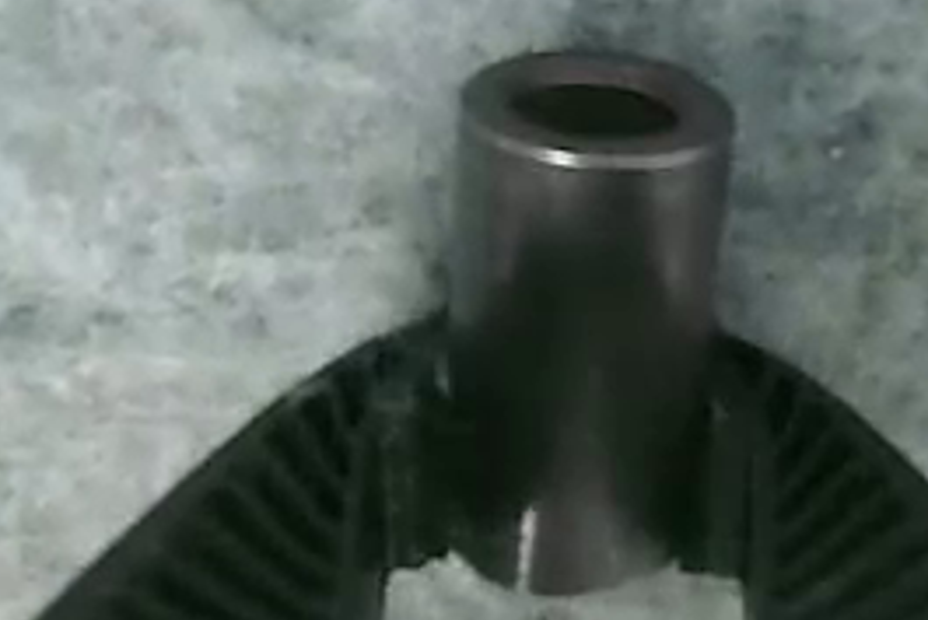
(1) What is the maximum extent of the dark grey metal tube sleeve near [583, 295]?
[A] 65 mm
[B] 39 mm
Solution: [B]
(2) What would you say the width of the dark grey metal tube sleeve near [583, 295] is in millimeters?
Solution: 18 mm
